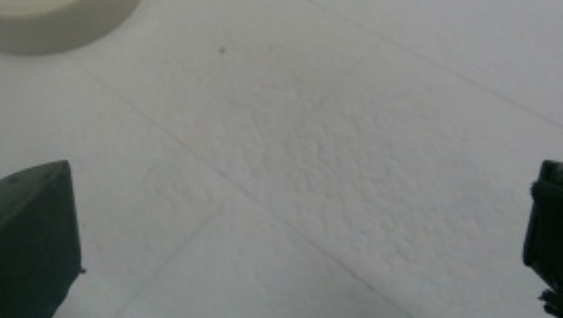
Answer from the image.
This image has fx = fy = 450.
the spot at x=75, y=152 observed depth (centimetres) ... 17.1
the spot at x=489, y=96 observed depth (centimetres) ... 18.1
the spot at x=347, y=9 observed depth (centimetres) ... 20.7
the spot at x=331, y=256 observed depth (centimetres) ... 15.0
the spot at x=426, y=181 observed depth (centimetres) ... 16.3
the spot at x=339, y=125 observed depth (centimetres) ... 17.5
